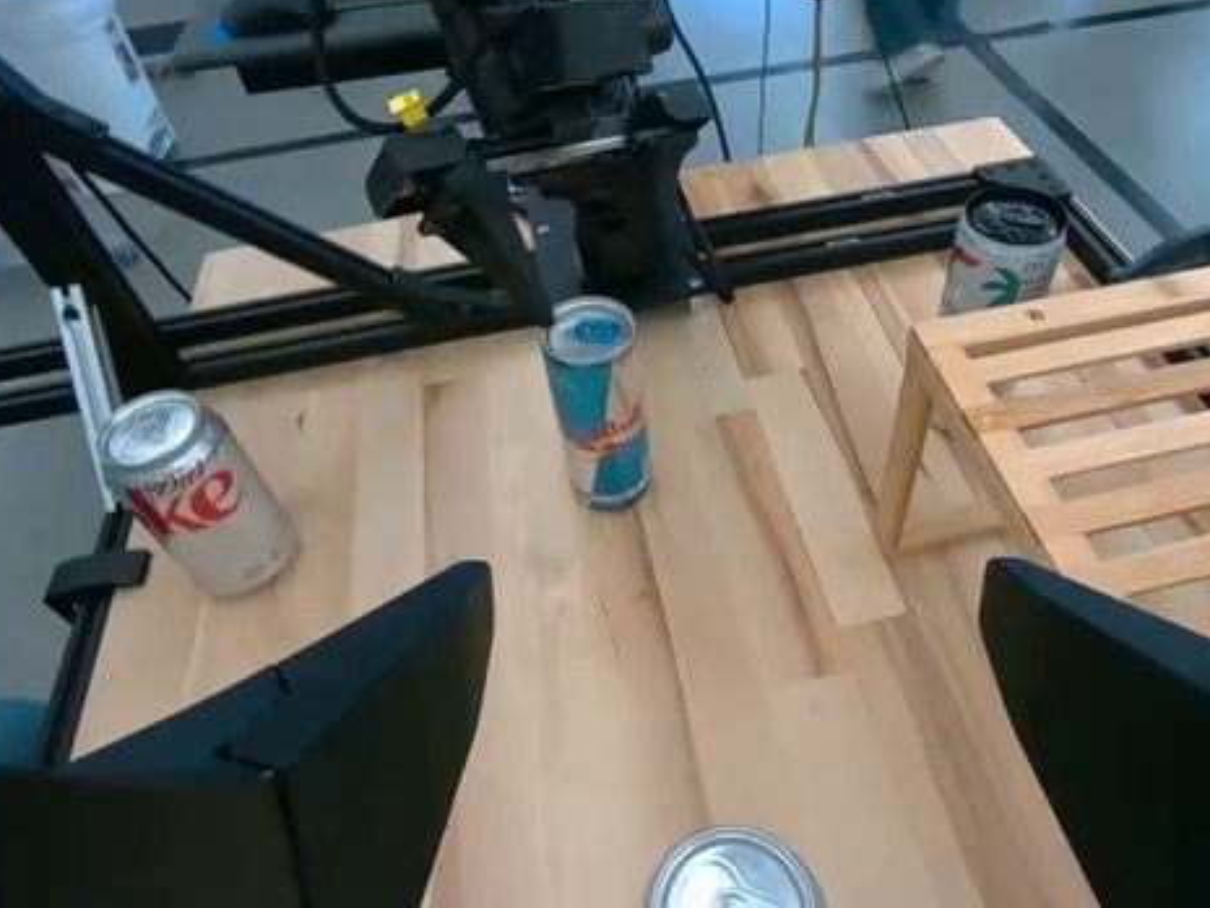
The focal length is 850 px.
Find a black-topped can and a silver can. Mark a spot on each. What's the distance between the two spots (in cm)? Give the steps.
Black-topped can: at (1013, 227), depth ~ 46.0 cm
Silver can: at (180, 469), depth ~ 44.0 cm
Difference in the image plane ~ 46.3 cm
Depth difference = 46.0 - 44.0 = 2.0 cm
Distance = sqrt(difference in the image plane**2 + depth difference**2) = sqrt(46.3**2 + 2.0**2) = 46.3 cm
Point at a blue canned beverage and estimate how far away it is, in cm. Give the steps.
Location: (589, 336)
Opposite edges: (556, 408), (641, 398)
Size in the image = sqrt((641 - 556)**2 + (408 - 398)**2) = 86 px
Real size ~ 4.8 cm
Depth = focal length * real size / size in the image = 850 * 4.8 / 86 = 47.4 cm
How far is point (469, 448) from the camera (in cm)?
58.4
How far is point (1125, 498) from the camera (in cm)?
31.6
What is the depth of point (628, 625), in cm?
48.5
